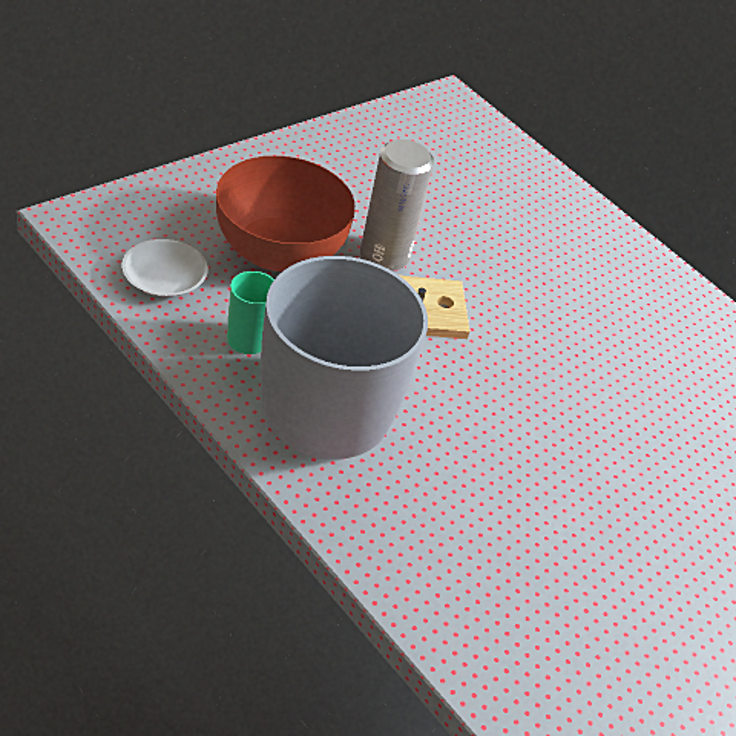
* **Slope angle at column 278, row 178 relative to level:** 75 deg
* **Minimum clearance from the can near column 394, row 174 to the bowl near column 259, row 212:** 1.4cm
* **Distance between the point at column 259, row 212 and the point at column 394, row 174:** 17.7cm
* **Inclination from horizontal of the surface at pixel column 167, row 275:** 0 deg
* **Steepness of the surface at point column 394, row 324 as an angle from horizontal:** 88 deg
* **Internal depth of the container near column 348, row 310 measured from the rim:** 12.3cm
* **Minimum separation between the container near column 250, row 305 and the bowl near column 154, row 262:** 4.9cm
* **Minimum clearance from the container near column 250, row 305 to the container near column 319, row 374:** 2.1cm
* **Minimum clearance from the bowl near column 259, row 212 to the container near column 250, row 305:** 4.9cm
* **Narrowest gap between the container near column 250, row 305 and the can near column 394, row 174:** 14.7cm
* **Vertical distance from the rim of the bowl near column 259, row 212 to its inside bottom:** 6.0cm
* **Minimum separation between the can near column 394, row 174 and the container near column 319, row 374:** 13.3cm
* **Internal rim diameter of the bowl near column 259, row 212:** 13.5cm
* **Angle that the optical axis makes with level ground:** 46 deg
